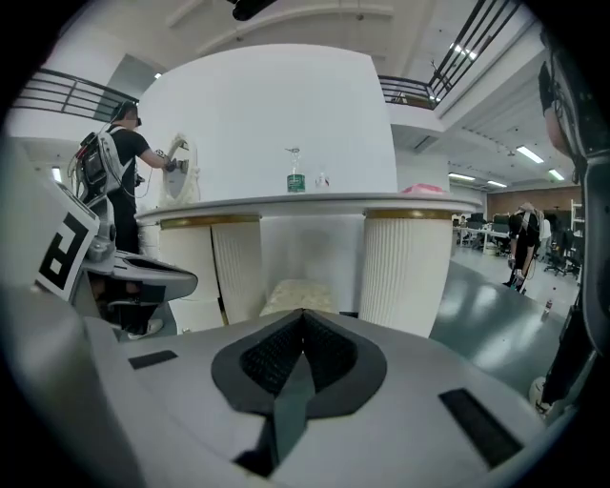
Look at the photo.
<question>How far away from the viewer does pixel (359, 152) sit? Reply in plain English.</question>
<answer>Looking through the camera, pixel (359, 152) is about 66.9 cm away.</answer>
<question>From the camera, how far is pixel (366, 154)? Reply in plain English.</question>
<answer>The distance between the lens and pixel (366, 154) is 67.2 cm.</answer>
<question>I'd like the distance from the camera to the small green bottle at (295, 179). Reply in plain English.</question>
<answer>The estimated depth of the small green bottle at (295, 179) from the camera is 64.6 cm.</answer>
<question>how far away is the small green bottle at (295, 179) from pixel (274, 111)
Reply in plain English.</question>
<answer>The distance separating pixel (274, 111) and the small green bottle at (295, 179) is roughly 46.0 cm.</answer>
